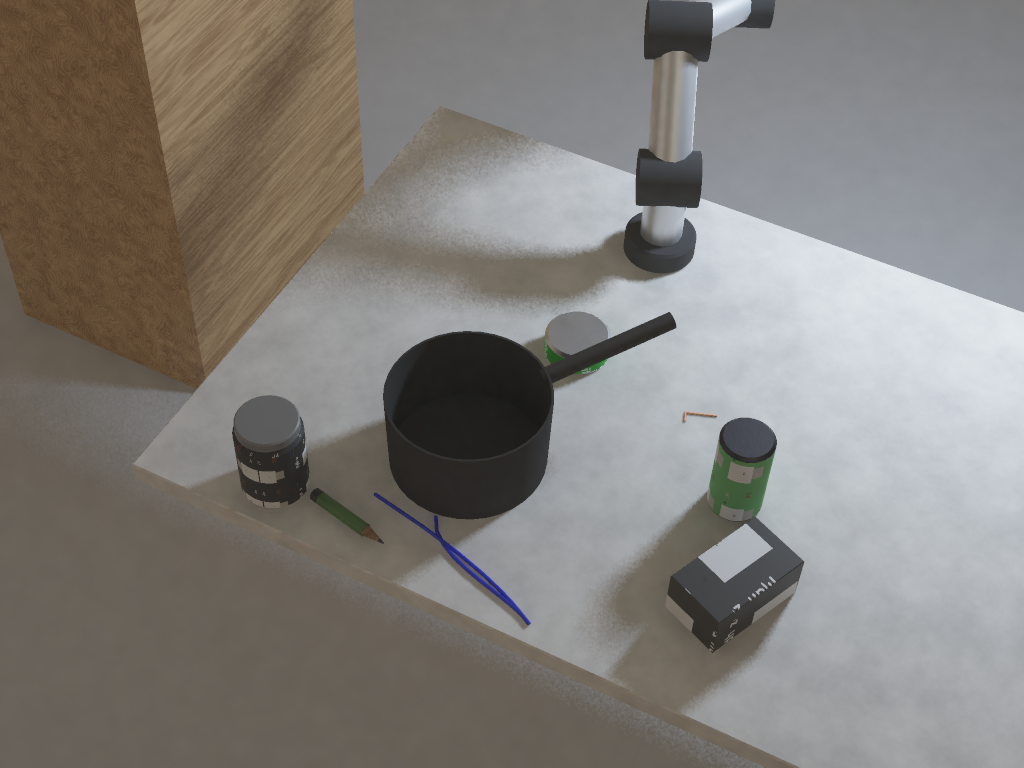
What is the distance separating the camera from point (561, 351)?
1.977 m

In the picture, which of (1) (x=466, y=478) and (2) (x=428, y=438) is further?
(2) (x=428, y=438)

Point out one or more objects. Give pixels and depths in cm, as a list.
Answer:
- jar (271, 451): 176.7 cm

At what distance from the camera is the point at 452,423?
1936mm

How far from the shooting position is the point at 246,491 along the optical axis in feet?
6.034

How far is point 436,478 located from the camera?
1.793 meters

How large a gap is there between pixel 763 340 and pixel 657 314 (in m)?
0.143

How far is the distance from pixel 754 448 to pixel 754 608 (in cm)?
18.0

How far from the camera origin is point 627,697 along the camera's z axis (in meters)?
1.712

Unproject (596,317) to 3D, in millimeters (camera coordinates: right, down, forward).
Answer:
(109, -86, 2017)

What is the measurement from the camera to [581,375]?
1998 millimetres

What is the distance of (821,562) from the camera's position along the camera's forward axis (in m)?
1.819

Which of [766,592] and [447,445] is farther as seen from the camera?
[447,445]

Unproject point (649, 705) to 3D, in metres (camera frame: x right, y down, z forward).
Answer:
(0.150, 0.350, 1.702)

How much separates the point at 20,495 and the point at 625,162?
1.431 metres

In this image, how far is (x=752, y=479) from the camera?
1788 mm

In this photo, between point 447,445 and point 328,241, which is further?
point 328,241

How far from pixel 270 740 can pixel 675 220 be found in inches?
41.04
